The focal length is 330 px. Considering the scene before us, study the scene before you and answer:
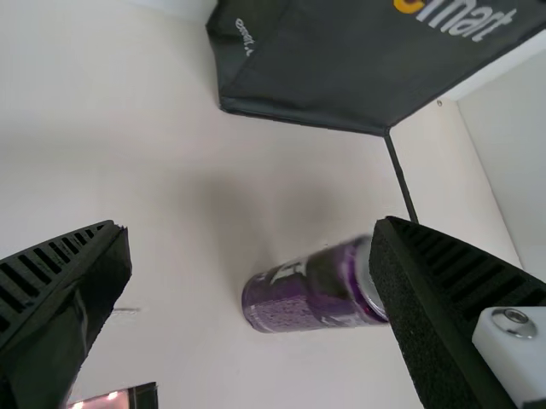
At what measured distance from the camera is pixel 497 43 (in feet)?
1.188

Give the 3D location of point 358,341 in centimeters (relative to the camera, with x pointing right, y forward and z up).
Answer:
(9.3, 36.1, -15.5)

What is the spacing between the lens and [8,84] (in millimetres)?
262

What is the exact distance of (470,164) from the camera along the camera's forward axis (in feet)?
2.141

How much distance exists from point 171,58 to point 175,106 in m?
0.060

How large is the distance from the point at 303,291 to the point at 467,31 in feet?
1.026

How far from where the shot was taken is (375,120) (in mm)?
483

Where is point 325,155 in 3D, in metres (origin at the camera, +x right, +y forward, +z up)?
(0.068, 0.434, 0.057)

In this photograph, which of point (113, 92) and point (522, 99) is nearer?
point (113, 92)

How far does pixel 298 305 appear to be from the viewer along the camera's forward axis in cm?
23.3

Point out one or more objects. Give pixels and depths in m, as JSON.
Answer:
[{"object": "can", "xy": [302, 292], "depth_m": 0.228}]

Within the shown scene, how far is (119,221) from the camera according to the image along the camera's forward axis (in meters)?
0.273

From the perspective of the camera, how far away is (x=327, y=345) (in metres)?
0.339

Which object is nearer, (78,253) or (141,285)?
(78,253)

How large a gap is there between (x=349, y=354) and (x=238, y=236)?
173mm

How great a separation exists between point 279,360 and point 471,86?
2.171 ft

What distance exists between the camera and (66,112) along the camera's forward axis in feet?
0.913

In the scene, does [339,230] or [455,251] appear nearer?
[455,251]
